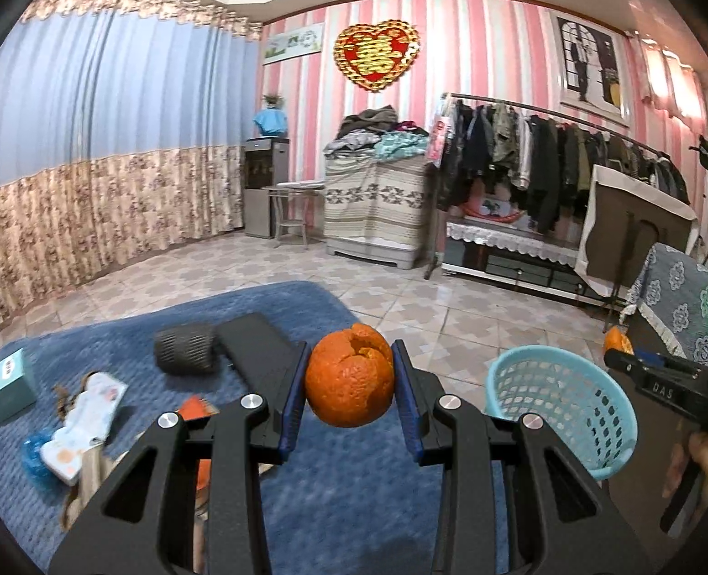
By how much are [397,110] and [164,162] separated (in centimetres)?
212.2

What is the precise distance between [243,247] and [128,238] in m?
1.10

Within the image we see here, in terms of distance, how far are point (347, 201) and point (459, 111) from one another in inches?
42.27

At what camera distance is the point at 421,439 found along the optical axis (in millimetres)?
64

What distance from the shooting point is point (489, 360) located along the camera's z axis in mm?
1120

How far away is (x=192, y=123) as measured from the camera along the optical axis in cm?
199.1

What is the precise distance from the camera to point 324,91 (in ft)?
7.41

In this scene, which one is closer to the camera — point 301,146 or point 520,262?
point 520,262

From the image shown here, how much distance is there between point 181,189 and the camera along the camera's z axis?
2175 millimetres

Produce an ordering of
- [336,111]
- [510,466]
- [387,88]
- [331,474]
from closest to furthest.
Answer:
[510,466]
[331,474]
[387,88]
[336,111]

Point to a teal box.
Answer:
(5, 387)

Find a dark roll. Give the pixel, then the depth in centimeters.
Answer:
(186,350), 27.2 centimeters

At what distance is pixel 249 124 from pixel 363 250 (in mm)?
1991

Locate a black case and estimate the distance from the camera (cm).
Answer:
[259, 350], 33.2 cm

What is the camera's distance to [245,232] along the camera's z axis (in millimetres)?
2902

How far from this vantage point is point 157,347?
0.854ft

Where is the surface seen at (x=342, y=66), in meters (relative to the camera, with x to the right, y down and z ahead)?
(-0.105, -2.103, 2.087)

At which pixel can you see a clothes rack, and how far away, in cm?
(555, 168), 132.1 cm

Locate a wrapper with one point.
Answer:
(90, 410)

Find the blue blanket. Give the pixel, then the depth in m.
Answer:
[350,501], 0.181 m

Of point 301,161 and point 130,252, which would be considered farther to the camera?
point 301,161

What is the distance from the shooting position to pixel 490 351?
46.82 inches

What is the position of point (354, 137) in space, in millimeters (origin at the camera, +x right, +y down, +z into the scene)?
(6, -1093, 1850)
